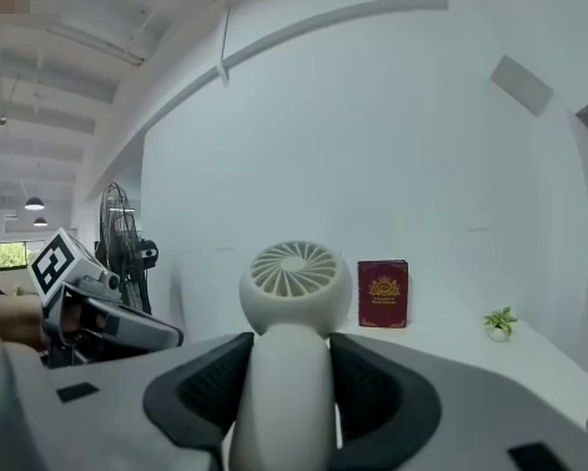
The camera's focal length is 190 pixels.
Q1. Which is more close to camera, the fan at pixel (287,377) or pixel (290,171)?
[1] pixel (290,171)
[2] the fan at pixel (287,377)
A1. 2

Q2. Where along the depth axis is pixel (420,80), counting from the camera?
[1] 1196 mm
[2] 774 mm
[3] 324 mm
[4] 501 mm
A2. 4

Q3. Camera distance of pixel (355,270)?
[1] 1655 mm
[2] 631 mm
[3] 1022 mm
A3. 2

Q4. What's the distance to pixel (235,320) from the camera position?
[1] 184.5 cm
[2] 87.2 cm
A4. 2

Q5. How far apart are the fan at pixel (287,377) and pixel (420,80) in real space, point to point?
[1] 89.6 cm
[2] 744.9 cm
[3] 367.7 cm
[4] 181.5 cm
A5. 1

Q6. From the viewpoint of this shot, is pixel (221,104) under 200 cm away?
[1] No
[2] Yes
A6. 2

